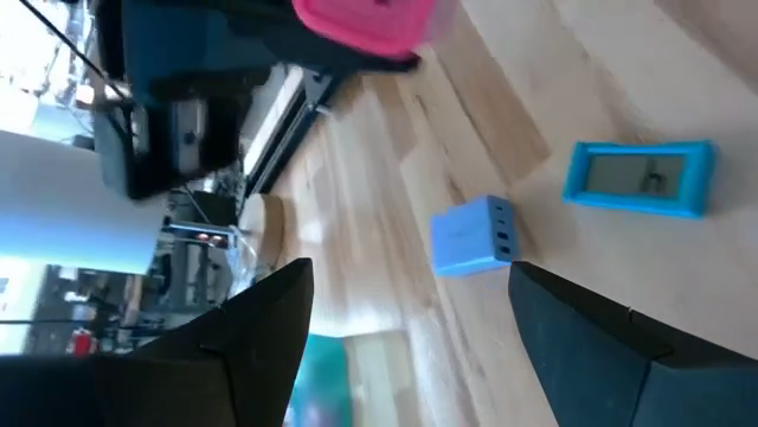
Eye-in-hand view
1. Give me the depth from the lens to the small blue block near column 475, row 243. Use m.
0.255 meters
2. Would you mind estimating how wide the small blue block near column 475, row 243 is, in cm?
6.0 centimeters
